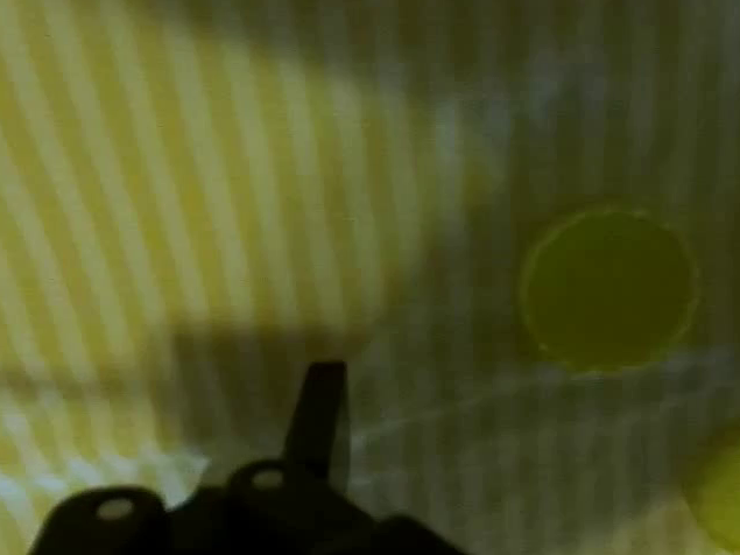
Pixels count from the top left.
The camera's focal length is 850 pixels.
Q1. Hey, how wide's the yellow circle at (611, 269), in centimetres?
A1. roughly 3.0 centimetres

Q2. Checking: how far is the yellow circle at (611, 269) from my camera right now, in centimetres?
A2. About 14.6 centimetres.

